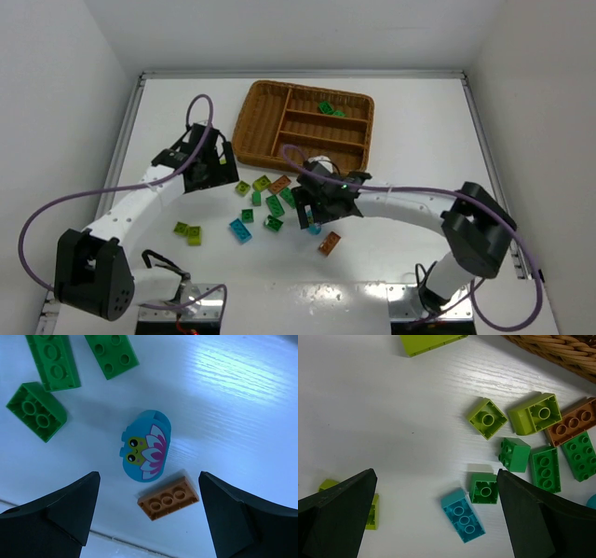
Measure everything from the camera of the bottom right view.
the small green brick at pixel (483, 487) lateral side vs the fingertips - right
the teal brick at pixel (463, 515) lateral side vs the fingertips - right
forward gap from fingertips along the tool axis to the small green brick at pixel (483, 487) - 4.1 centimetres
